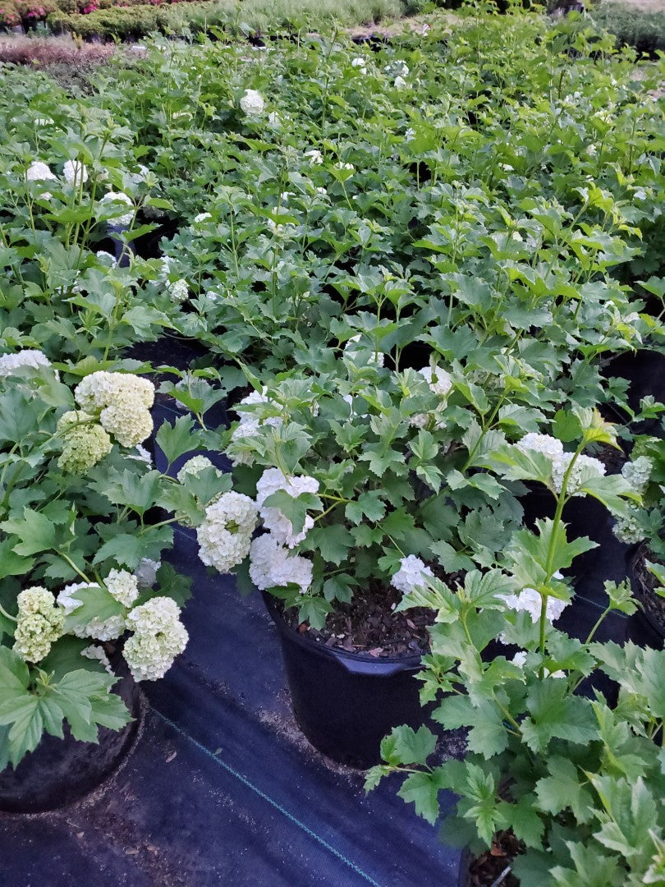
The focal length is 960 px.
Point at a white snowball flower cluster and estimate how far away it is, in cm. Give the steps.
Pixel: (562, 461)
Endpoints: (522, 437), (601, 476)
Span in the image = √((601 − 522)² + (476 − 437)²) = 88 px
Physical span ≈ 13.6 cm
Distance = focal length × physical span / span in the image = 960 × 13.6 / 88 = 148.4 cm
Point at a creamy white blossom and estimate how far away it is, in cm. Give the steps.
Pixel: (274, 512)
Endpoints: (278, 468), (288, 547)
Span in the image = √((288 − 278)² + (547 − 468)²) = 80 px
Physical span ≈ 10.9 cm
Distance = focal length × physical span / span in the image = 960 × 10.9 / 80 = 130.8 cm
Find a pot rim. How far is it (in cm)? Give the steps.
Pixel: (335, 651)
Endpoints: (266, 607), (419, 667)
Span in the image = √((419 − 266)² + (667 − 607)²) = 164 px
Physical span ≈ 24.6 cm
Distance = focal length × physical span / span in the image = 960 × 24.6 / 164 = 144.0 cm
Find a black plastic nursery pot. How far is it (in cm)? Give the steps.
Pixel: (346, 696)
Endpoints: (263, 599), (416, 728)
Span in the image = √((416 − 263)² + (728 − 599)²) = 200 px
Physical span ≈ 31.2 cm
Distance = focal length × physical span / span in the image = 960 × 31.2 / 200 = 149.8 cm
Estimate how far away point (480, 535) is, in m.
1.42
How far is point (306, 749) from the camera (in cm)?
163.6
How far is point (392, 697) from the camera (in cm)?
146.9
